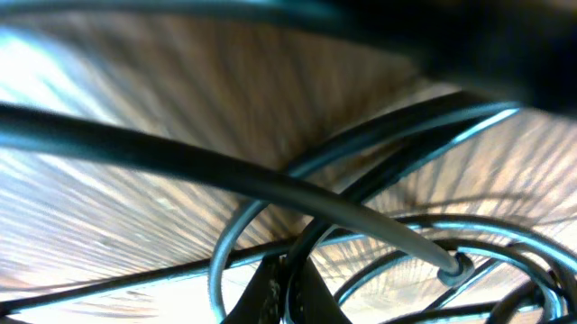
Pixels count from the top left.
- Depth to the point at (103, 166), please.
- About 1.9 inches.
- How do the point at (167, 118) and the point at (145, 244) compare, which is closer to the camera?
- The point at (167, 118).
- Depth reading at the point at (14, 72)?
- About 1.3 inches.
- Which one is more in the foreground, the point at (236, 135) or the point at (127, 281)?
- The point at (236, 135).
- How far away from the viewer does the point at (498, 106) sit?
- About 1.9 inches.
